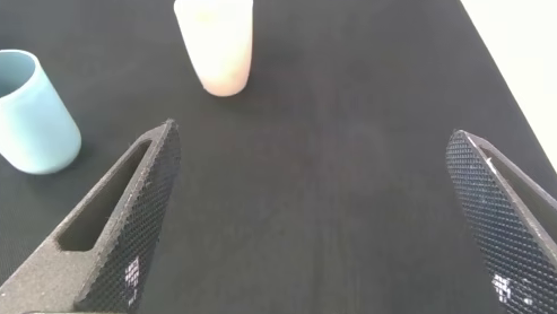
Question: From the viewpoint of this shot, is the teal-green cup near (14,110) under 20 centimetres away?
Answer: no

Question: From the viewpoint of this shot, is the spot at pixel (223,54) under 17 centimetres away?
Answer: no

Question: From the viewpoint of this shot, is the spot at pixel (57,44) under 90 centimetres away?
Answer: yes

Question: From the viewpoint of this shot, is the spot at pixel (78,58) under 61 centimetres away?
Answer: yes

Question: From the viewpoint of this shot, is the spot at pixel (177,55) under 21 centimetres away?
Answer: no

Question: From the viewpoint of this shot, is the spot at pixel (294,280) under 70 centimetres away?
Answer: yes

